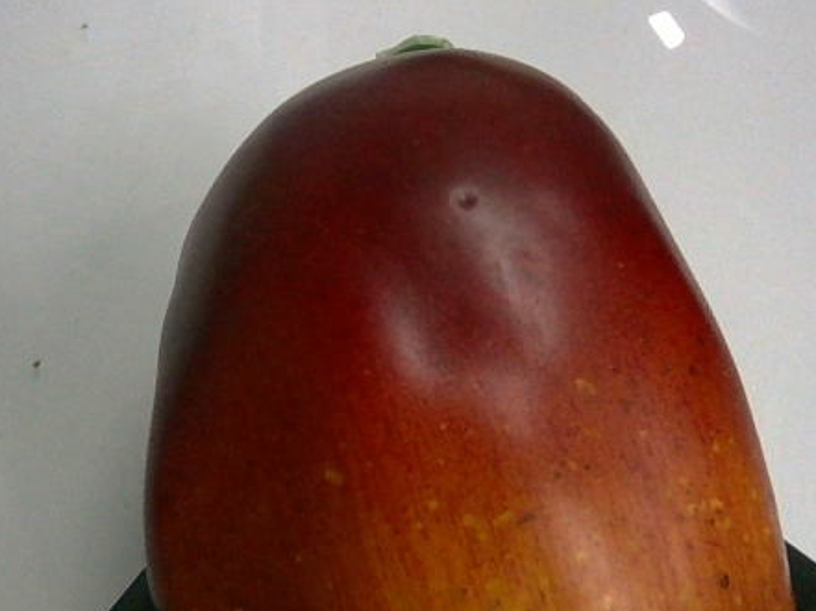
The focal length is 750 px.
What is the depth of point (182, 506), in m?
0.07
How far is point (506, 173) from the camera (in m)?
0.07
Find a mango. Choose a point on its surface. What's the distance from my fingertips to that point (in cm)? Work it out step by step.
Where the fingertips would meet: pixel (460, 494), depth: about 10.0 cm
Mango: pixel (469, 458), depth: about 6.1 cm
Ahead = object depth - fingertip depth = 6.1 - 10.0 = -3.9 cm
Right of the fingertips: about -0.3 cm
Down from the fingertips: about -1.2 cm
Total distance = sqrt(ahead^2 + right^2 + down^2) = sqrt((-3.9)^2 + (-0.3)^2 + (-1.2)^2) = 4.1 cm
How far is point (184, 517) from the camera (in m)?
0.07
